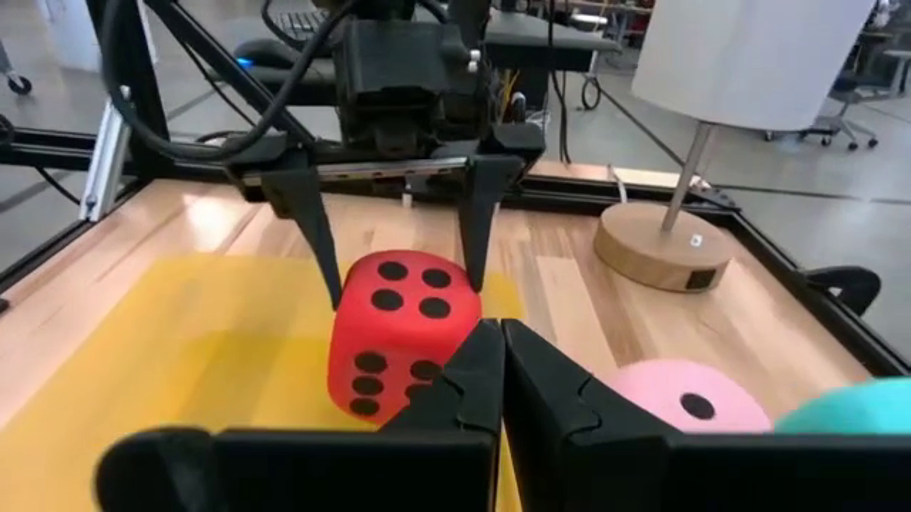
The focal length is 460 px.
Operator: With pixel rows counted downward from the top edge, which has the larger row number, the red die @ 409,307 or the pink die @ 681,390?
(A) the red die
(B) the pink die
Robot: (B)
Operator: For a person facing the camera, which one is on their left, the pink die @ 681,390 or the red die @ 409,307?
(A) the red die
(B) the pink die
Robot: (B)
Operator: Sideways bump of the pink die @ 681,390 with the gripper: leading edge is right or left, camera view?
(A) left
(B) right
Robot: (B)
